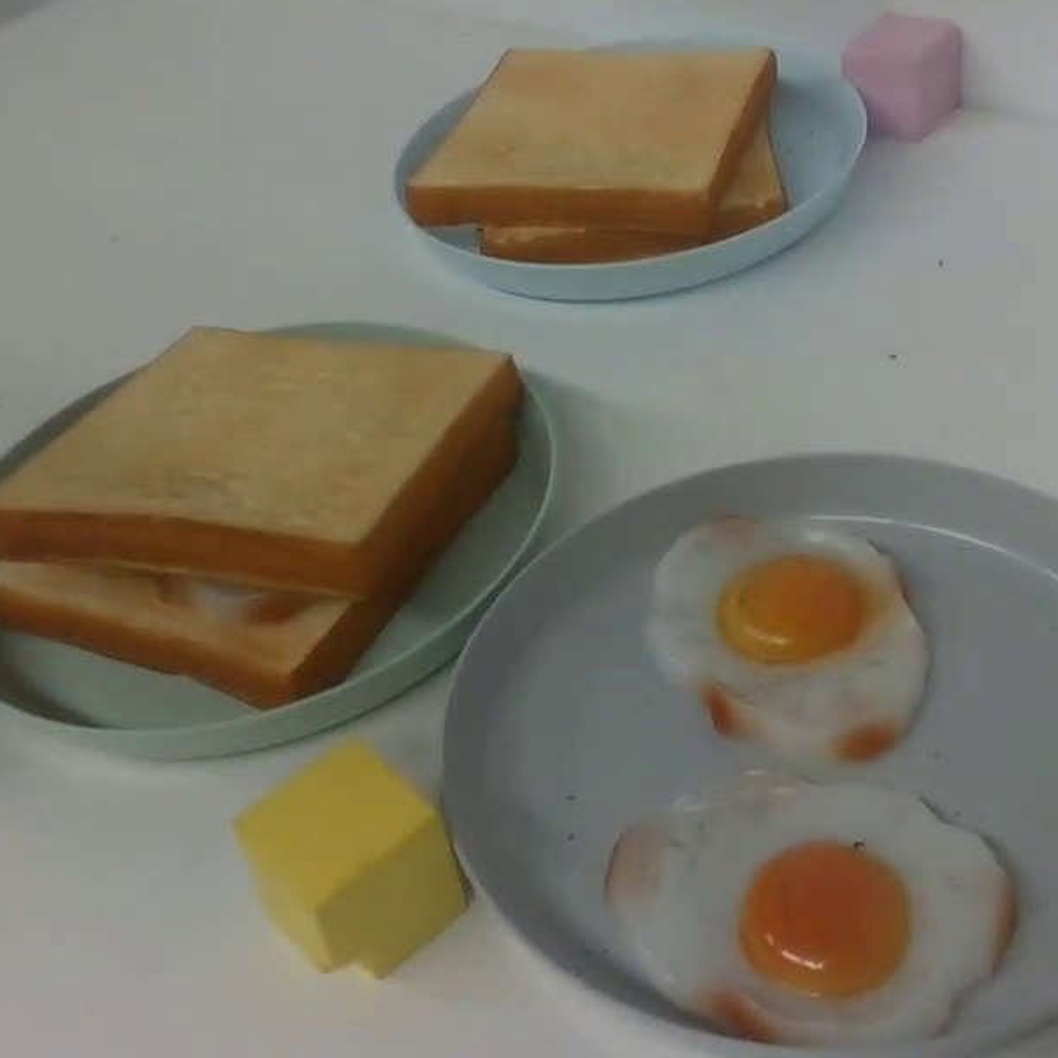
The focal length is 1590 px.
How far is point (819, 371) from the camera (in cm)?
52.7
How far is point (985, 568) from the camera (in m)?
0.440
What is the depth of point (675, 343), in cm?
55.1
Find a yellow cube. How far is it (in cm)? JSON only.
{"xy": [341, 835], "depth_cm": 35.8}
